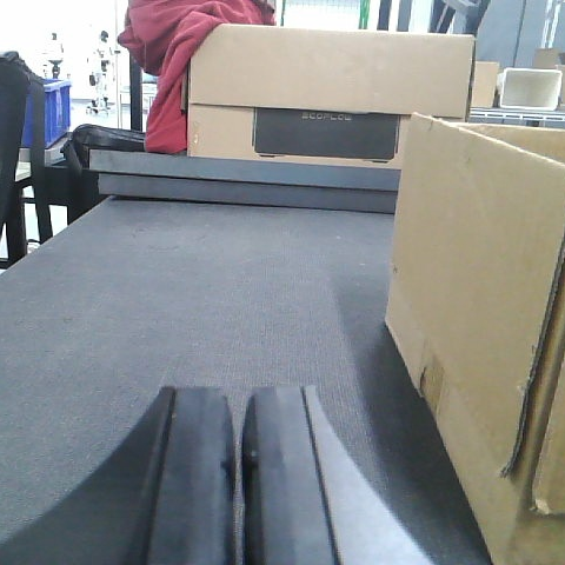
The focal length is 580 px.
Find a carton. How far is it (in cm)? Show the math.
Position in the image: (291, 94)
Edges: (188, 90), (467, 103)
Apparent size = √((467 − 188)² + (103 − 90)²) = 279 px
Actual size ≈ 45.5 cm
Distance = focal length × actual size / apparent size = 580 × 45.5 / 279 = 94.6 cm
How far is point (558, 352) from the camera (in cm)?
24.6
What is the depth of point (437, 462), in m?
0.370
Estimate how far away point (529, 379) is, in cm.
26.0
